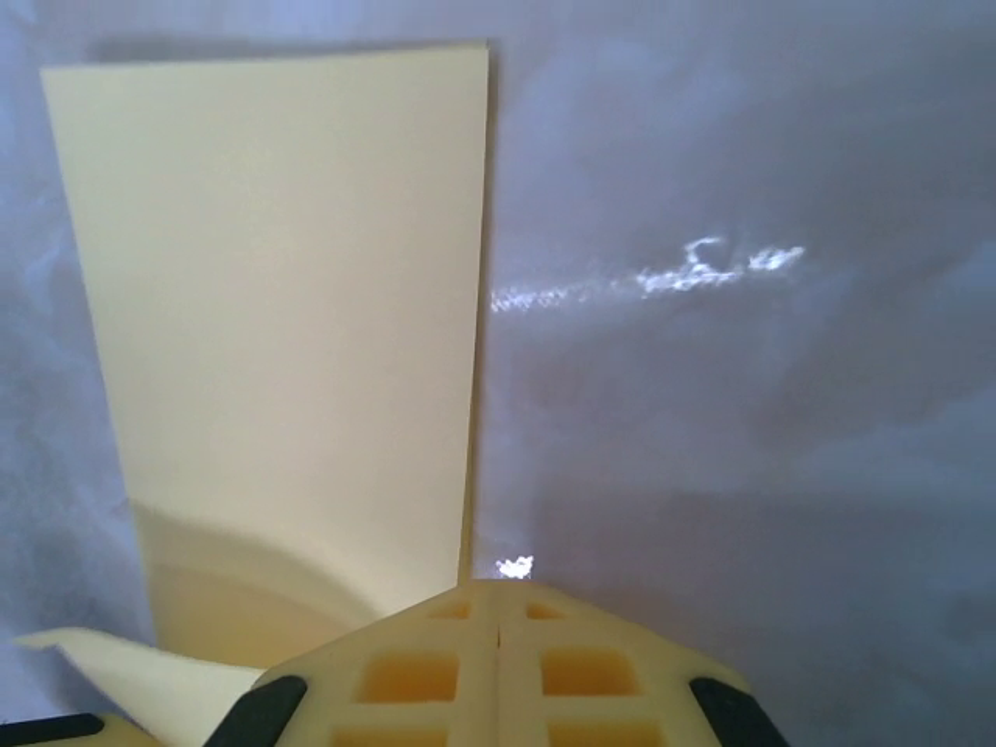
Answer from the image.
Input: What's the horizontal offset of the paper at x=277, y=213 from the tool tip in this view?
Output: left: 3.9 cm
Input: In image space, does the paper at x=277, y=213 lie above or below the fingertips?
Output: above
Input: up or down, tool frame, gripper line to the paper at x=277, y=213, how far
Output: up: 5.2 cm
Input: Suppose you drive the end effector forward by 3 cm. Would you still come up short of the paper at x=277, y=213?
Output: yes
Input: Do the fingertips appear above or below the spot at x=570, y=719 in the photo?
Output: above
